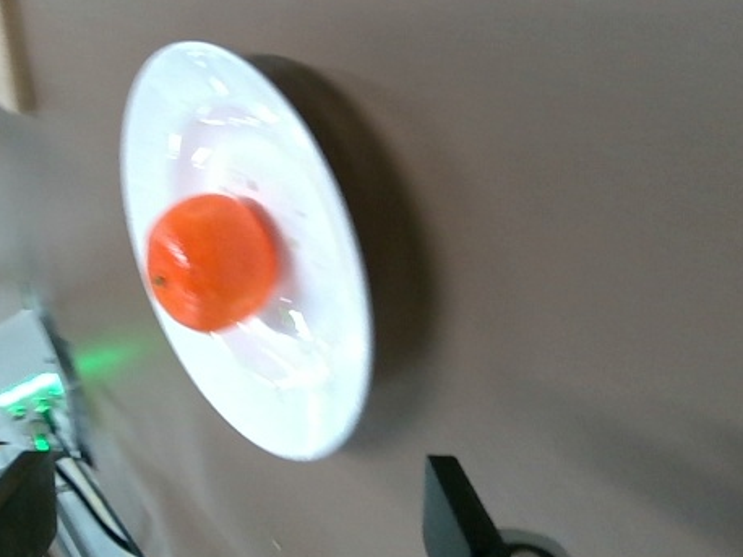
What's the left/right, up/down, in/out move that gets the jaws onto the plate at (208,124) (cm)? Positive means left and up and forward.
(+2.9, +10.1, +18.3)

The orange at (211,265): how far above or below the gripper axis, as the wrist camera sees it (cm)? Use signs: + is up.
+3.0

Along the approach axis only, how far from the fingertips to the orange at (211,265) (cm)?
14.7

